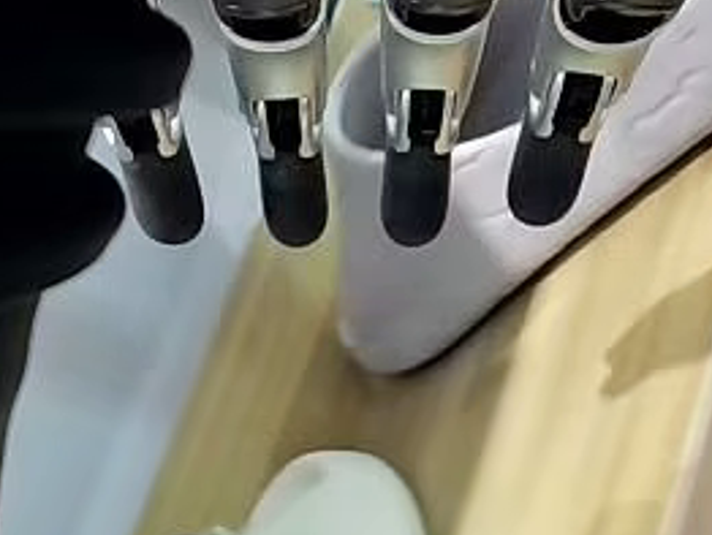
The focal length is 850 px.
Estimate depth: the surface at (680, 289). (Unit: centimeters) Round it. 19 centimeters
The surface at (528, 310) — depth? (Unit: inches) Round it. 10 inches
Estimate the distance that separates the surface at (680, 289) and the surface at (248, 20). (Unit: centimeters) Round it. 11 centimeters
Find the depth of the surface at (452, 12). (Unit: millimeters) 140 millimeters
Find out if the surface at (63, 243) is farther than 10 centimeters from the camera No
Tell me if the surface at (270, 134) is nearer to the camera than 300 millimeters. Yes
